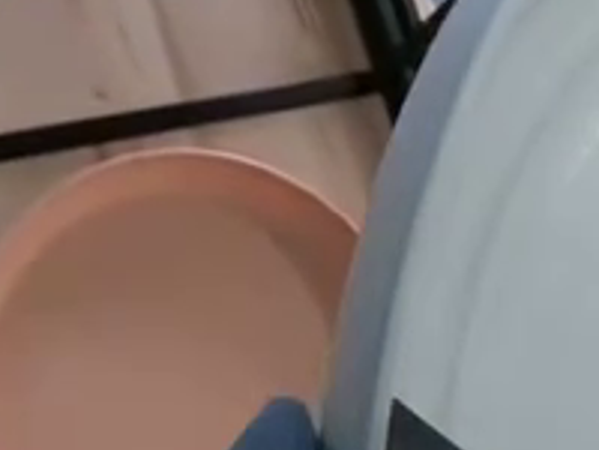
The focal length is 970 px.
how far the surface at (369, 295) from the surface at (238, 124)
332 mm.
Depth order question: does the surface at (354, 412) come after the surface at (193, 202) going away from the camera? Write 1 for yes and 0 for no.
0
Distance from camera to the surface at (468, 367) minus distance to the surface at (366, 325): what is it?
35 mm.
Estimate the camera's range to the surface at (238, 124).
420 mm.
is the surface at (369, 295) further away than 200 mm from cam
Write 1 for yes and 0 for no.
0
Need depth of the surface at (489, 421) from the camera.
131 mm.
